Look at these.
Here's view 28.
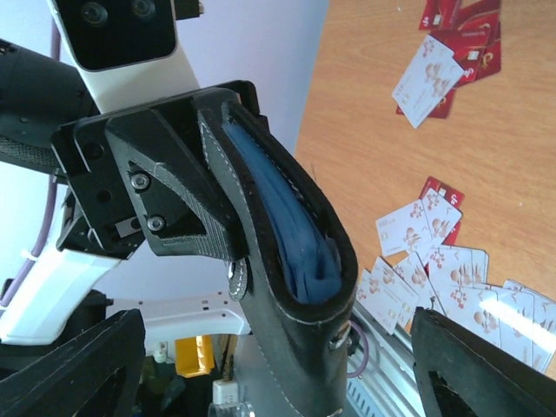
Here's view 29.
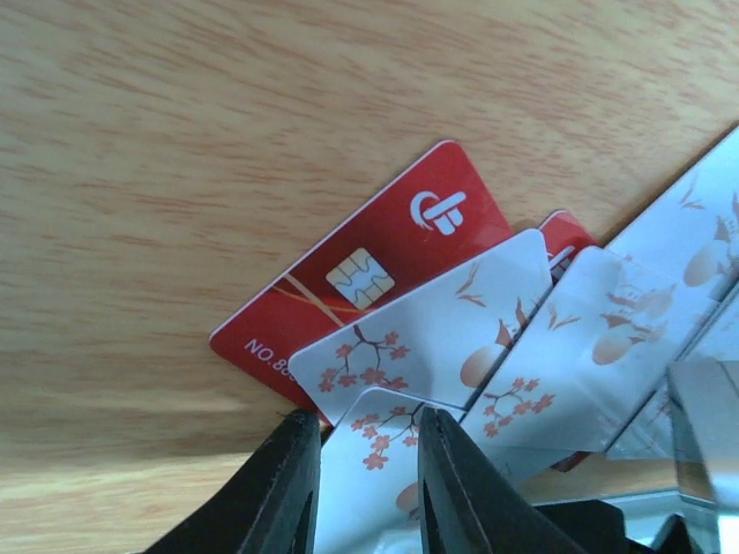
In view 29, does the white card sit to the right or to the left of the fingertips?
right
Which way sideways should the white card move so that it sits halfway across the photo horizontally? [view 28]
left
